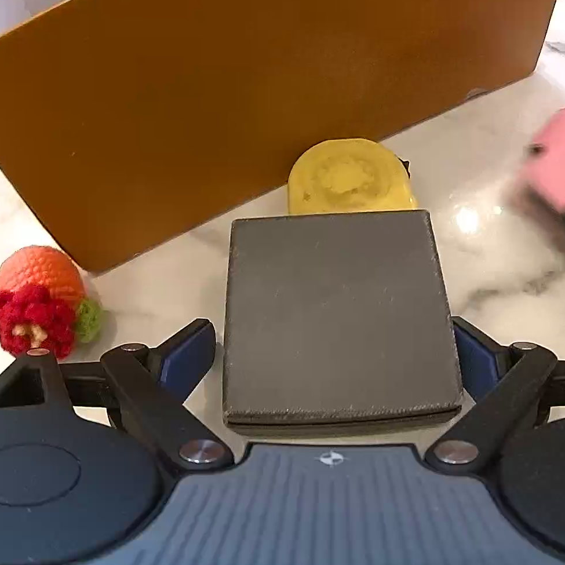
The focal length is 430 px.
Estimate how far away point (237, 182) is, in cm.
17.8
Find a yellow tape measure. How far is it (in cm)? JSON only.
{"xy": [348, 182], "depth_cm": 17.1}
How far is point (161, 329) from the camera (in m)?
0.16
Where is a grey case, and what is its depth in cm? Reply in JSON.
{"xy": [337, 305], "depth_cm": 12.2}
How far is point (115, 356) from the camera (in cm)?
8.9
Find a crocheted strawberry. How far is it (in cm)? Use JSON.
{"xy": [40, 299], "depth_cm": 12.2}
